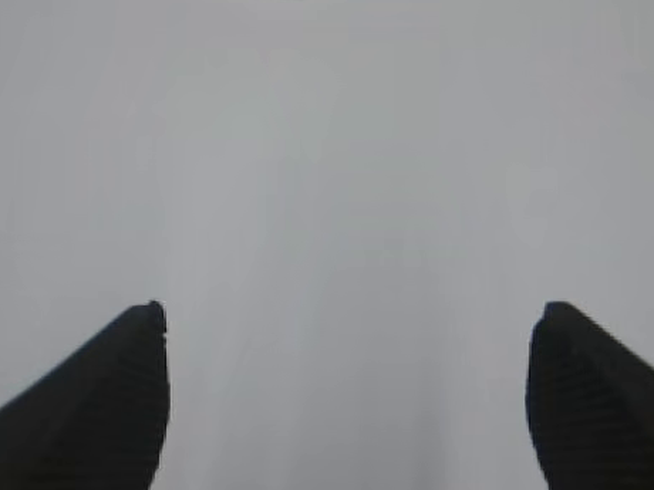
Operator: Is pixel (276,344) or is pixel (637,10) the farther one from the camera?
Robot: Pixel (637,10)
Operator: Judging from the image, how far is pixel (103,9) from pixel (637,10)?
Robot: 374 mm
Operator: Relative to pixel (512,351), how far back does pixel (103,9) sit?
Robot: 120 mm
